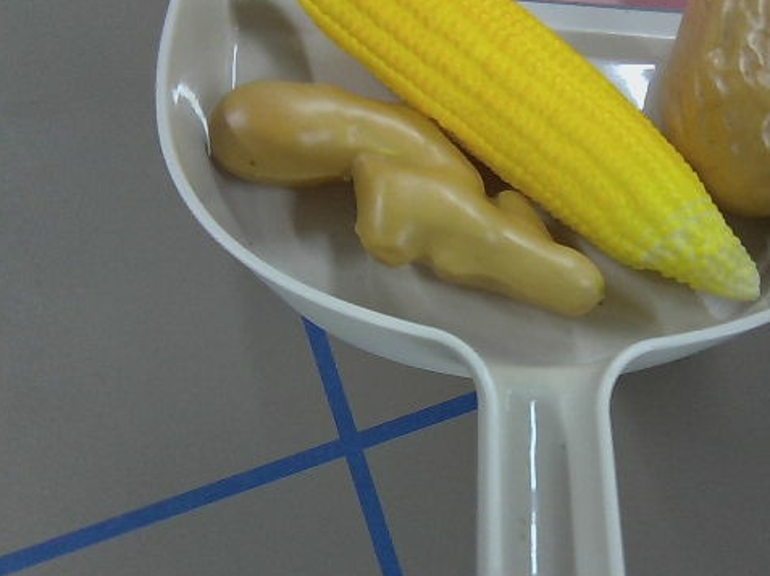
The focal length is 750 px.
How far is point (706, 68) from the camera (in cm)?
22.4
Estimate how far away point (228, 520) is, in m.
0.40
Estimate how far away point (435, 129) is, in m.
0.23
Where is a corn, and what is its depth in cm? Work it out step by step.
Pixel: (431, 28)
Edge pixels: (468, 149), (557, 37)
Size in the image = √((557 - 468)² + (149 - 37)²) = 143 px
True size ≈ 4.3 cm
Depth = focal length × true size / size in the image = 750 × 4.3 / 143 = 22.6 cm
